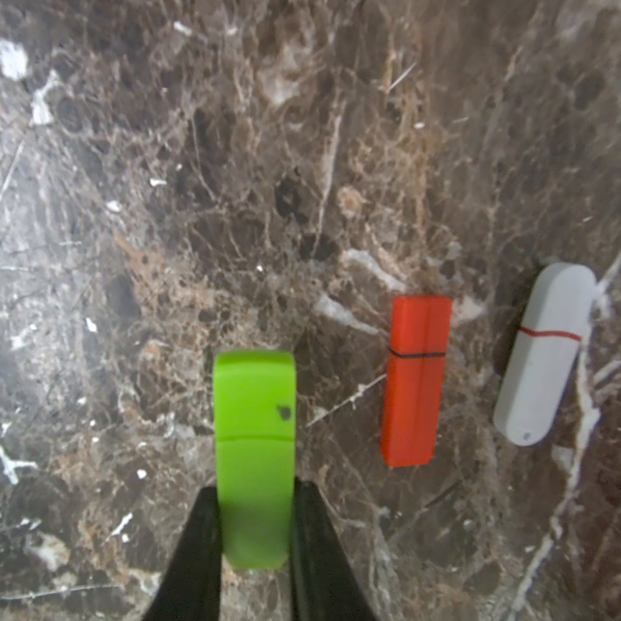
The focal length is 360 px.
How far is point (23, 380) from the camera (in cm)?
11.1
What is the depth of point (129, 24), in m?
0.092
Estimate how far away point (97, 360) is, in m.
0.112
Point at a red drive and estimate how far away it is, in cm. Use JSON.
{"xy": [420, 320], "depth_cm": 11.1}
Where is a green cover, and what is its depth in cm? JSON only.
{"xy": [254, 375], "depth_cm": 7.6}
